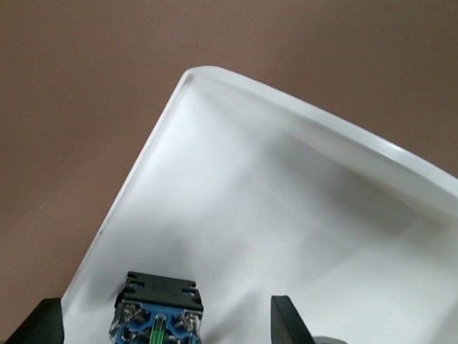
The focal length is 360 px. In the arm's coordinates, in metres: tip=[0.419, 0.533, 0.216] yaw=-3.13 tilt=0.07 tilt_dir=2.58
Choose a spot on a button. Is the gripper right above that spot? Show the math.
Button: pixel (156, 334)
Spot straight below the gripper: (166, 303)
Gap right in the picture ≈ -0.004 m
Gap up in the picture ≈ -0.002 m
Picture right, in the arm's axes = (cos(yaw), sin(yaw)) = (cos(-3.13), sin(-3.13)) = (-1.000, -0.012)
Picture up, in the arm's axes = (-sin(yaw), cos(yaw)) = (0.012, -1.000)
Move = gap right × picture right + gap up × picture up = -0.004 × (-1.000, -0.012) + (-0.002) × (0.012, -1.000) = (0.004, 0.002) m
Target = tip + move = (0.419, 0.533) + (0.004, 0.002) = (0.423, 0.535) m
Distance to move = √(0.004² + 0.002²) = 0.004 m
Lined up (within 0.02 m)? 0.004 < 0.02, so yes
